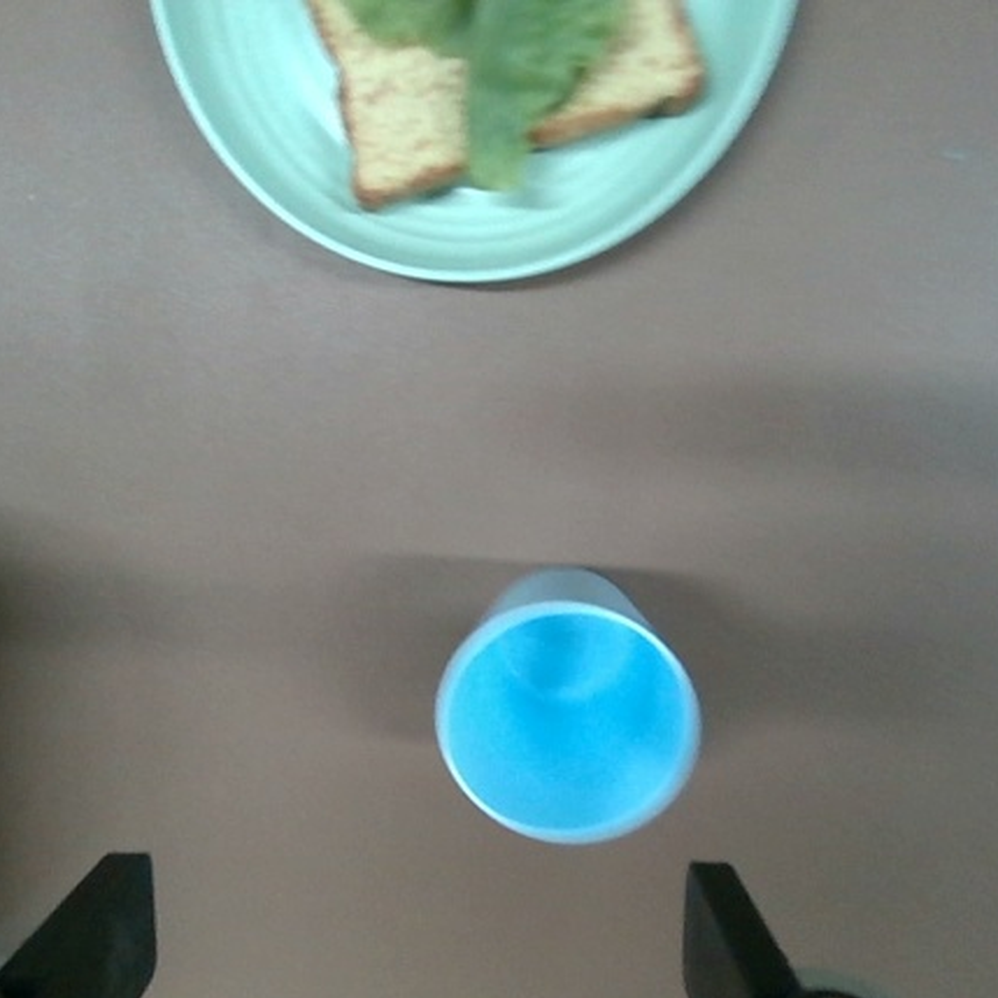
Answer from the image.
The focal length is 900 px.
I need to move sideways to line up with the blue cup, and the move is 46 mm right.
